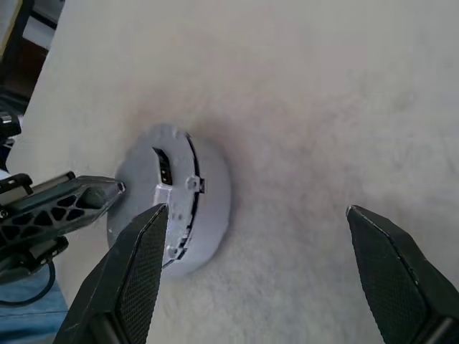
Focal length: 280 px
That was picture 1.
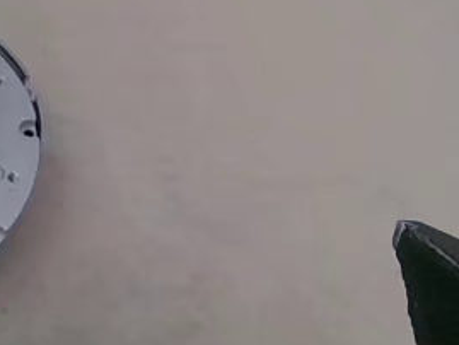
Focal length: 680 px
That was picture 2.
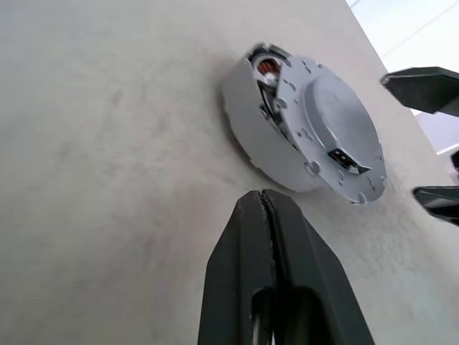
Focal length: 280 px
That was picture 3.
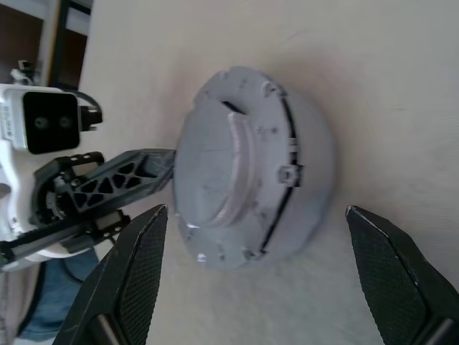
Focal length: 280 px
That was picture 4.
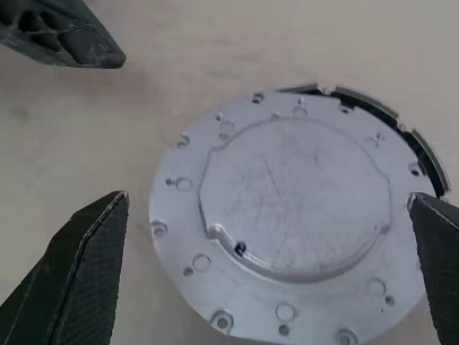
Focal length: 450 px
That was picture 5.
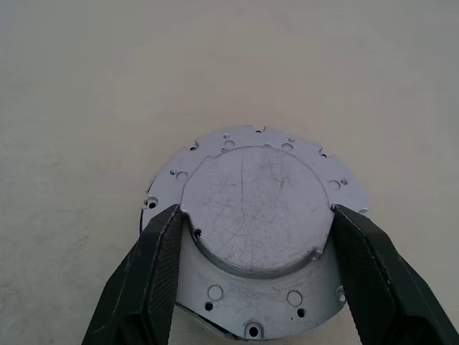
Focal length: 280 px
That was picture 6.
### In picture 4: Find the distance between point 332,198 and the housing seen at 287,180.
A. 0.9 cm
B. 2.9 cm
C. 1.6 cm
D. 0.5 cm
B

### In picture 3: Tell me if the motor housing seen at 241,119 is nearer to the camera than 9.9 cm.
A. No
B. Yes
A

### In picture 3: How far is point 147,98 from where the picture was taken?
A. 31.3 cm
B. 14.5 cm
B

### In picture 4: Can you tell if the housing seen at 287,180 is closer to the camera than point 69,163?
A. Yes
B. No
A

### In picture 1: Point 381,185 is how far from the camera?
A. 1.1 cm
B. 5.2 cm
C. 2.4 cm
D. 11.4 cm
D

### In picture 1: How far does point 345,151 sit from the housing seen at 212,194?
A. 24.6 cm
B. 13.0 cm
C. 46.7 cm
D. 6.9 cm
D

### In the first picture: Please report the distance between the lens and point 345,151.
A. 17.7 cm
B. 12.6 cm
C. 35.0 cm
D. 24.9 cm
B

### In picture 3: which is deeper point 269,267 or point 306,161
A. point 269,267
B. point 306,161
B

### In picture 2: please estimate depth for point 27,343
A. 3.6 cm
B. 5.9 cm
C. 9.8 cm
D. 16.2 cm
D

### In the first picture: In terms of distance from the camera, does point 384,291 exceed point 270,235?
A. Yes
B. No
B

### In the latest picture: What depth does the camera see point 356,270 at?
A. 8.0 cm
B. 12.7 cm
A

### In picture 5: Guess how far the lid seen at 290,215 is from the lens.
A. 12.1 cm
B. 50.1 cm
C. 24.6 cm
A

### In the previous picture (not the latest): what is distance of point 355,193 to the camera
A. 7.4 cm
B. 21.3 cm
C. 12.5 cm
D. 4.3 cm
C

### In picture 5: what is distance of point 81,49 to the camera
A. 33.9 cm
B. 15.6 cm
B

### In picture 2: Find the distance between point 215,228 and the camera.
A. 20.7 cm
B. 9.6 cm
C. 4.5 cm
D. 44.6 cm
A

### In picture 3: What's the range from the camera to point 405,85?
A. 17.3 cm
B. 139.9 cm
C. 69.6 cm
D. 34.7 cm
A

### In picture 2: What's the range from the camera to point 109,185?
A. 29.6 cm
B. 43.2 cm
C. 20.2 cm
C

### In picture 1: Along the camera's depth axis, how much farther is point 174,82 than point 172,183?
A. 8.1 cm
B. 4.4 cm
A

